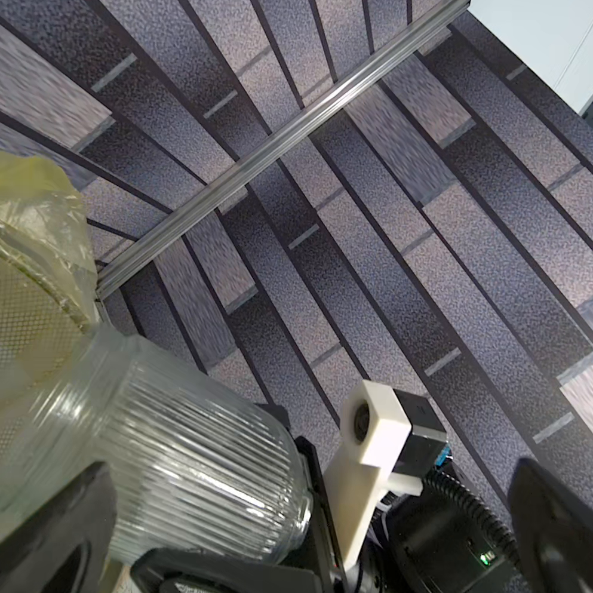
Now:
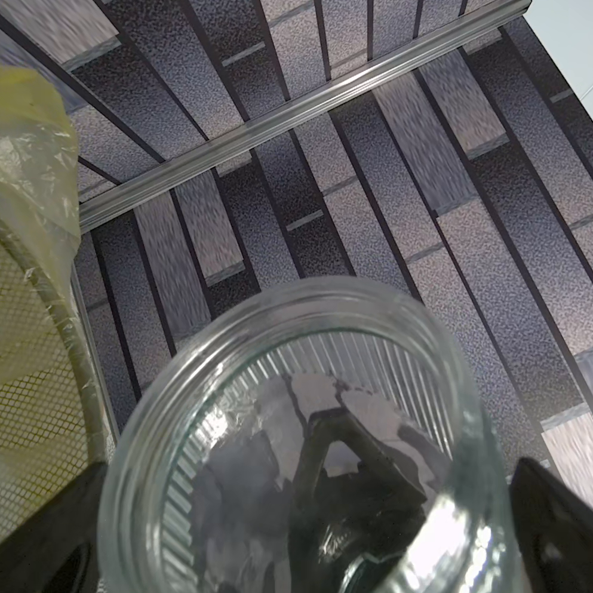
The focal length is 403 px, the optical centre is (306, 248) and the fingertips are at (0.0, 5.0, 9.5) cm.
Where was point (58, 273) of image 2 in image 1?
[84, 301]
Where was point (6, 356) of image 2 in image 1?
[55, 370]
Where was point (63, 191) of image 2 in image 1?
[78, 240]
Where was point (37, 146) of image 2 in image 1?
[54, 209]
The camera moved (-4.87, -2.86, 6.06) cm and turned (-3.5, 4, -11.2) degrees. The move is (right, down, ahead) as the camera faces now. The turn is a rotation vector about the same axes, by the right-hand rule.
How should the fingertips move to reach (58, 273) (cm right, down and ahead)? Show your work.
Same point in image 1: (84, 301)
Lens distortion: small
Corrected for the turn = (84, 301) rotated by (3.5, -4, 11.2) degrees = (43, 229)
Parallax in y = 229 - 273 = -44 px
Pixels from centre = 229 - 248 = -19 px
Depth = (focal length × move down - pixels from centre × move ahead) / parallax = (403 × (-2.86) - (-19) × 6.06) / (-44) = (-1152.58 - (-115.14)) / (-44) = -1037.44 / (-44) = 23.6 cm
Right of the camera = (x - centre x) × depth / focal length = (58 - 306) × 23.6 / 403 = -14.5 cm
Down from the camera = (y - centre y) × depth / focal length = (273 - 248) × 23.6 / 403 = 1.5 cm
From the fingertips = (right, down, depth) - fingertips = (-14.5, 1.5, 23.6) - (0.0, 5.0, 9.5) = (-14.5, -3.5, 14.1) cm
Would the fingertips close on that exact spot? no
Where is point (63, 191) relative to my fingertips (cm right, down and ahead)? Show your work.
Same point in image 1: (78, 240)
Lens distortion: small, but non-square pixels can throw off triangulation
Depth by eye ≈ 22.2 cm
Right of the camera ≈ -13.5 cm
Down from the camera ≈ -2.9 cm
From the fingertips = (right, down, depth) - fingertips = (-13.5, -2.9, 22.2) - (0.0, 5.0, 9.5) = (-13.5, -7.9, 12.7) cm
Would the fingertips close on that exact spot? no
